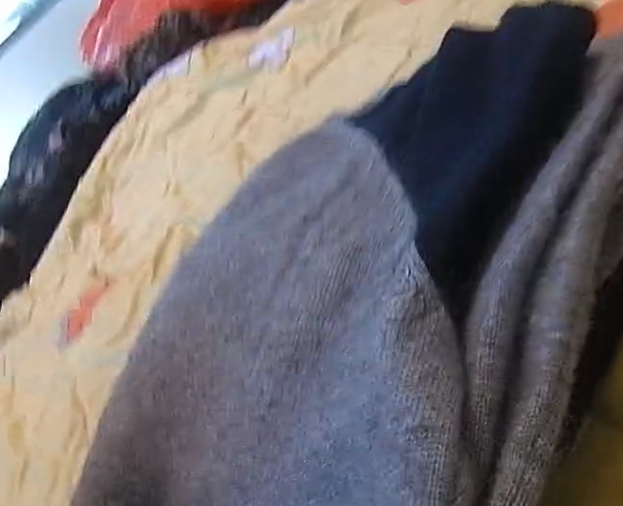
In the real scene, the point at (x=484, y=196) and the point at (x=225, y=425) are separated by 98 mm, point to point.
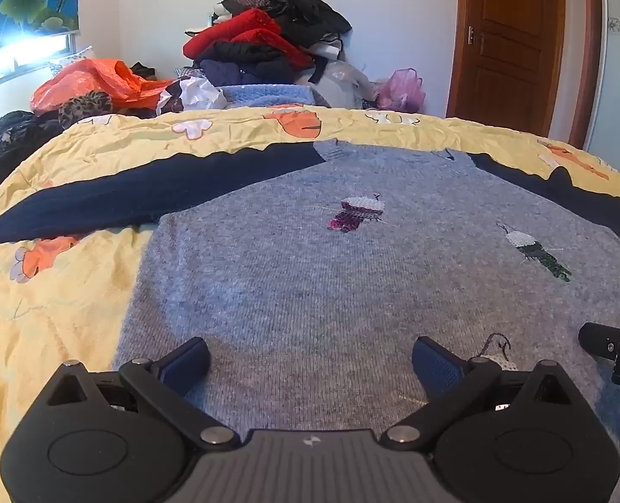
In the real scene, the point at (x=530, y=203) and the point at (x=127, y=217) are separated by 389 mm, point to point.
